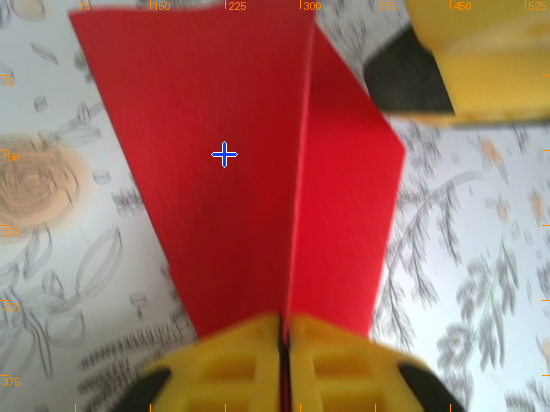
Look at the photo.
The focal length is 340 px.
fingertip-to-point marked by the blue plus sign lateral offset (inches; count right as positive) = -0.9
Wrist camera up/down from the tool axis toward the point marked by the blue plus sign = up
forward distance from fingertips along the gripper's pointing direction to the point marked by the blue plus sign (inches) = 2.0
